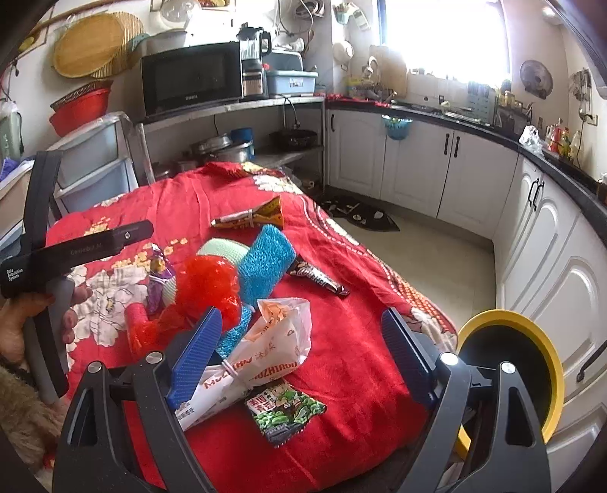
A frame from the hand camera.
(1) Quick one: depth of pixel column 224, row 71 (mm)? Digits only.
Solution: 661
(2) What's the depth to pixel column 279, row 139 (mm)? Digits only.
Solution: 1386
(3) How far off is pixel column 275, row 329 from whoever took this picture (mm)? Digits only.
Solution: 171
